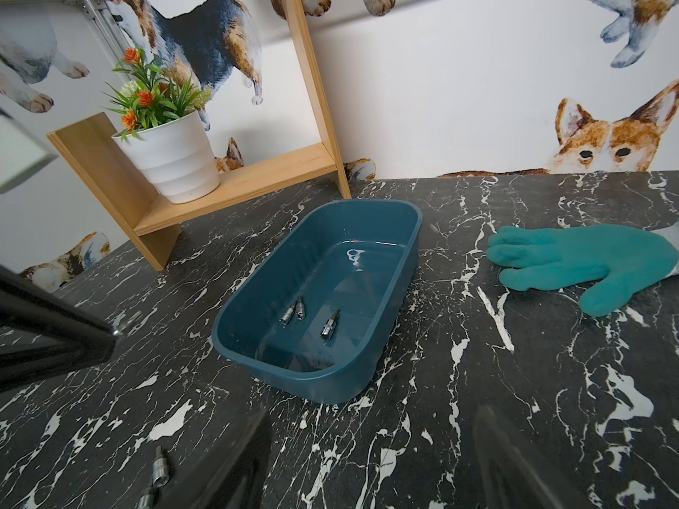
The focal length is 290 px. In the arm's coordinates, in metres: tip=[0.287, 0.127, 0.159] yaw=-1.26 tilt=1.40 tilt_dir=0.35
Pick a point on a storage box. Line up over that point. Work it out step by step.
Storage box: at (366, 272)
Going straight down, the gripper lands: below the image
Error right in the image ≈ -0.044 m
Error up in the image ≈ 0.247 m
Image right, in the arm's axes = (cos(yaw), sin(yaw)) = (cos(-1.26), sin(-1.26)) = (0.306, -0.952)
Image up, in the arm's axes = (-sin(yaw), cos(yaw)) = (0.952, 0.306)
Move = error right * image right + error up * image up = -0.044 * (0.306, -0.952) + 0.247 * (0.952, 0.306) = (0.222, 0.117) m
New position = tip + move = (0.287, 0.127) + (0.222, 0.117) = (0.509, 0.244) m
Length of the move = sqrt(0.222^2 + 0.117^2) = 0.251 m
Lined up already (within 0.02 m)? 0.251 >= 0.02, so no
